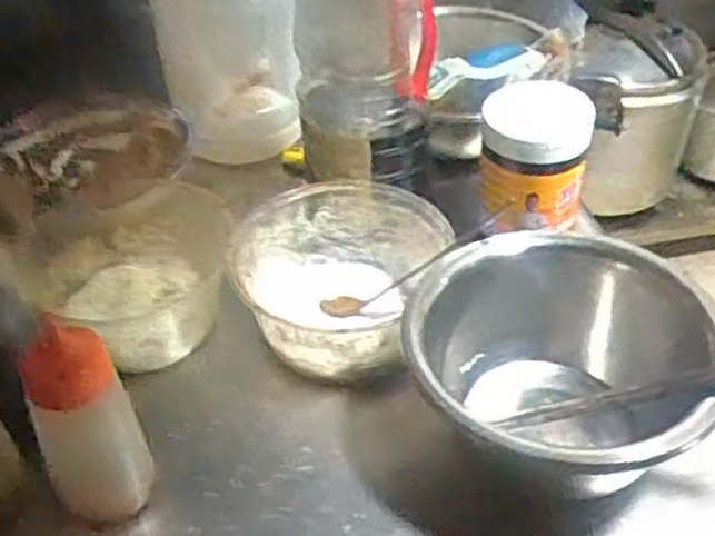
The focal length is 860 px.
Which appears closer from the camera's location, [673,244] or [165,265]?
[165,265]

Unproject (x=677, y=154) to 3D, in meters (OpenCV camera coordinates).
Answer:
(0.760, -0.271, 2.051)

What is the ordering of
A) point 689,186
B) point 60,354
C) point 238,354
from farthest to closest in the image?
point 689,186 > point 238,354 > point 60,354

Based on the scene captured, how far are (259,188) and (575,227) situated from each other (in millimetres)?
312

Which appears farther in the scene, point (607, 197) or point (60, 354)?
point (607, 197)

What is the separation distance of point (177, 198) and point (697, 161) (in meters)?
1.684

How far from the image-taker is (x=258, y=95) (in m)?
0.868

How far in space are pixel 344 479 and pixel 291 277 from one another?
0.207 m

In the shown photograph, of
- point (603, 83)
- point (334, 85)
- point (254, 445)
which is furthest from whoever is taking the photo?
point (603, 83)

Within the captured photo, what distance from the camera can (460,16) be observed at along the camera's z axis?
0.940m

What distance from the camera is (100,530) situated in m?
0.553

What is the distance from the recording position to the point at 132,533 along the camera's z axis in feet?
1.811

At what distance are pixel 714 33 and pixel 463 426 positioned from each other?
2.248 m

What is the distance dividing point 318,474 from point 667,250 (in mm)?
1757

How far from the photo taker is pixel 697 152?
2066 mm

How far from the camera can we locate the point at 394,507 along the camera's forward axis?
1.811 feet

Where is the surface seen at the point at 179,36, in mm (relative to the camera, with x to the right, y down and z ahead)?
(-171, -222, 816)

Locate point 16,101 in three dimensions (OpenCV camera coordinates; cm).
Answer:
(-40.4, -19.7, 100.2)

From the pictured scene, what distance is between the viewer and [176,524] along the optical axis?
21.60 inches

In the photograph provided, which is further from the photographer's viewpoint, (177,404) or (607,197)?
(607,197)

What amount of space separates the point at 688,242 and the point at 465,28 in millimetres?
1381

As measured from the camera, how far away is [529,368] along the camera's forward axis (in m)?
0.629

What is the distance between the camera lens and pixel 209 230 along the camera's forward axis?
71.5 centimetres
